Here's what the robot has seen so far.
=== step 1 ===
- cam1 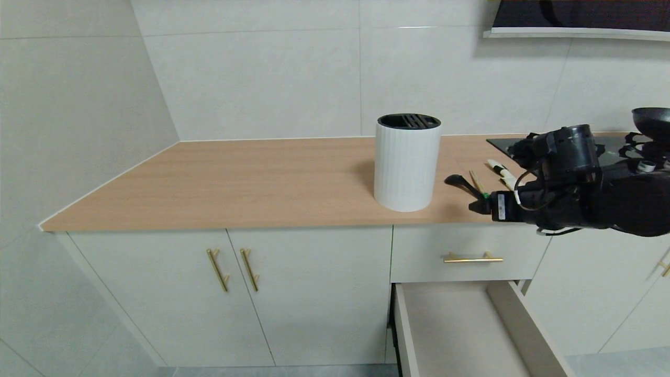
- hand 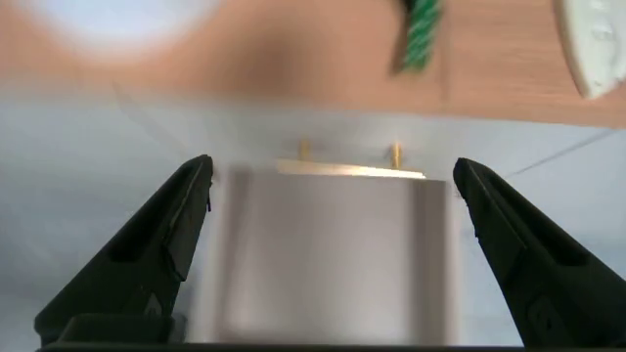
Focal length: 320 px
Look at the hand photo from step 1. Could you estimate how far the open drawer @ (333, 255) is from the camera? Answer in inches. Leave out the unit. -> 22.5
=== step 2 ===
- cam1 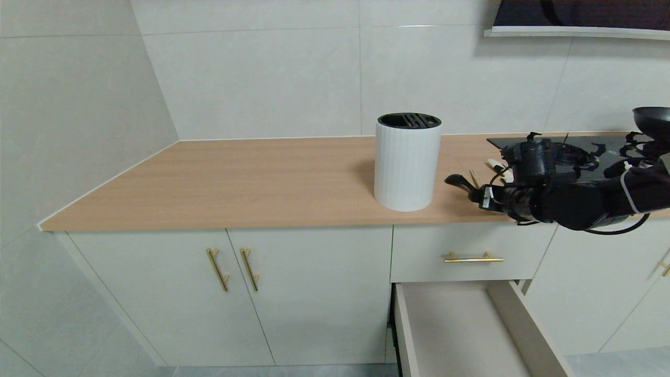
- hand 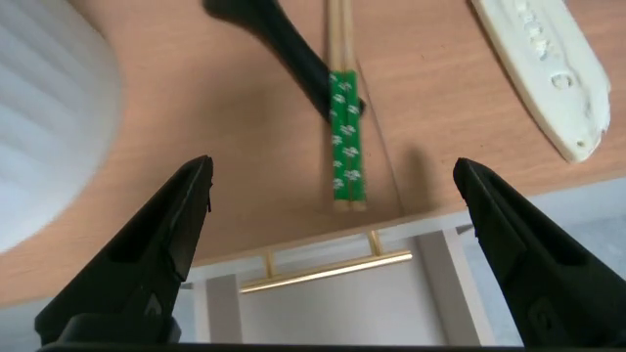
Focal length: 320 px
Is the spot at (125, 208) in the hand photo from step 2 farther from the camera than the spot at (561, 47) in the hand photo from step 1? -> No.
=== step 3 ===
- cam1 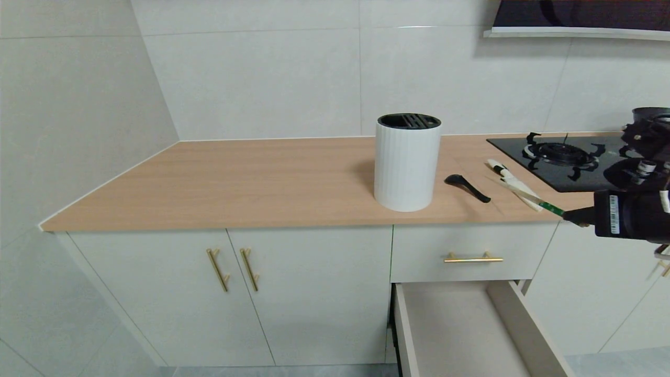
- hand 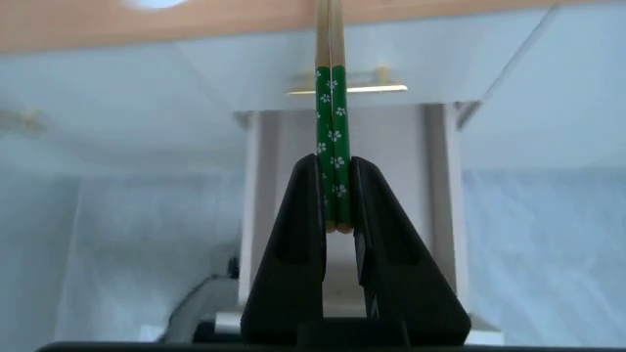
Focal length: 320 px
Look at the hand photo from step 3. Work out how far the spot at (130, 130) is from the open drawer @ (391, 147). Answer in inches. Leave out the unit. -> 21.1
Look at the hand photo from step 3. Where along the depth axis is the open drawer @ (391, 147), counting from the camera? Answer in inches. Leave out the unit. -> 26.2
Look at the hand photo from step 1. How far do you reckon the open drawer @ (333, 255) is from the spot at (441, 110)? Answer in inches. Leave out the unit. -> 16.3
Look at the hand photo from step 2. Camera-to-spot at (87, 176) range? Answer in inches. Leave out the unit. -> 7.0
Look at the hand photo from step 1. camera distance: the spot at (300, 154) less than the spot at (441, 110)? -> No.
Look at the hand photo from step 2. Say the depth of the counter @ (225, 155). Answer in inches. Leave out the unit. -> 7.0
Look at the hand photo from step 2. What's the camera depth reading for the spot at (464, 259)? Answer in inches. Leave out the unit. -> 15.7
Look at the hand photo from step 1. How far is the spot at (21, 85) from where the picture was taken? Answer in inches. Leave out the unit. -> 8.5
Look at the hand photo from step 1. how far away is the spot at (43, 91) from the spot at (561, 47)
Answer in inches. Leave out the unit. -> 13.7
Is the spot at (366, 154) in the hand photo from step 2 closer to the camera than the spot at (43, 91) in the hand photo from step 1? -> Yes.
